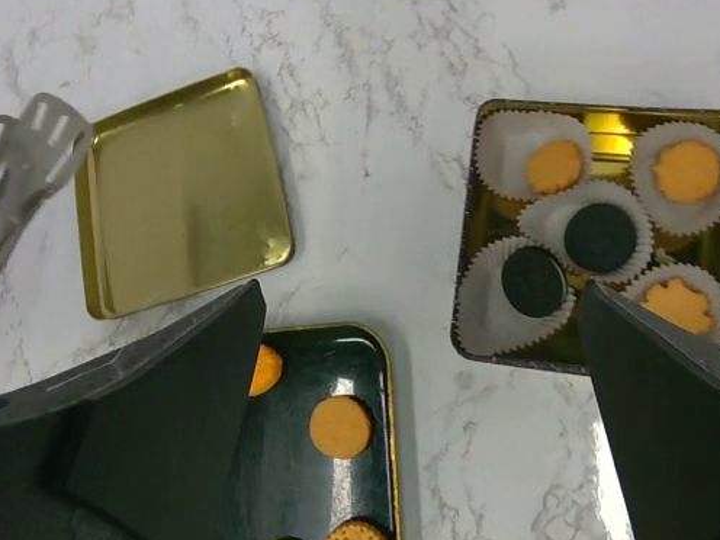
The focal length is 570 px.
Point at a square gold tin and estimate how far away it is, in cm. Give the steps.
Pixel: (182, 205)
Opposite edges: (78, 221), (276, 163)
Size in pixels = √((276 − 78)² + (221 − 163)²) = 206 px
Physical size ≈ 17.5 cm
Distance from the camera = focal length × physical size / size in pixels = 570 × 17.5 / 206 = 48.4 cm
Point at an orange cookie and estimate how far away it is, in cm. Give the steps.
Pixel: (338, 423)
Opposite edges: (309, 427), (372, 427)
Size in pixels = 372 − 309 = 63 px
Physical size ≈ 4.4 cm
Distance from the camera = focal length × physical size / size in pixels = 570 × 4.4 / 63 = 39.8 cm
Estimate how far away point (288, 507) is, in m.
0.387
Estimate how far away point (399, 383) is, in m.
0.398
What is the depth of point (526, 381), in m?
0.383
